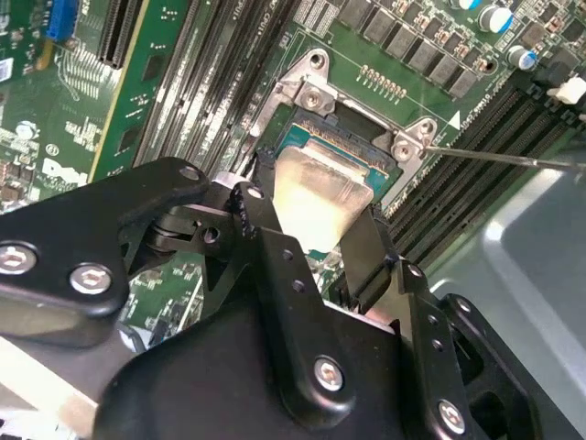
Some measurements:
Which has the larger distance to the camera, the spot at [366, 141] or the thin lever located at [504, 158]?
spot at [366, 141]
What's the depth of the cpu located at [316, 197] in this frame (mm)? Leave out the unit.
146
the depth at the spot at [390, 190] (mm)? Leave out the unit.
173
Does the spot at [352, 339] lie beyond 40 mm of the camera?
Yes
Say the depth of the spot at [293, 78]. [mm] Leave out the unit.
142
